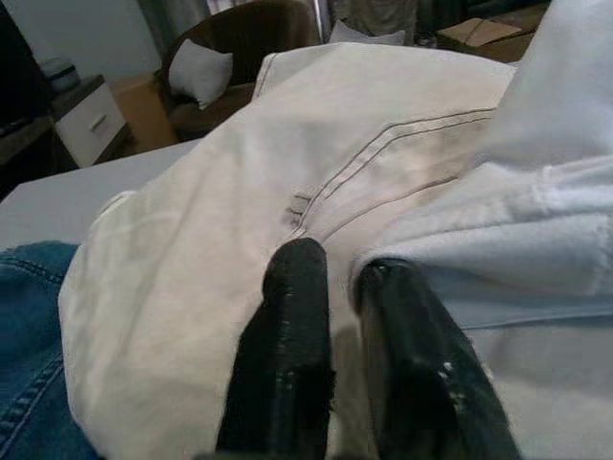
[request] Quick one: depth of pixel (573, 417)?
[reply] 8.2 cm
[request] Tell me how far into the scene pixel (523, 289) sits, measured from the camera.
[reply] 8.7 cm
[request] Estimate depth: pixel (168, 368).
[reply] 12.1 cm
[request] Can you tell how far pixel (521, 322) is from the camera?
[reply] 9.4 cm
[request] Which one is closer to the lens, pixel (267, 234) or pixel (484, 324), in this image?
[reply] pixel (484, 324)
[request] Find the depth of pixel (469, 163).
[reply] 11.9 cm
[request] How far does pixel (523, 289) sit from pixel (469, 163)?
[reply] 4.6 cm
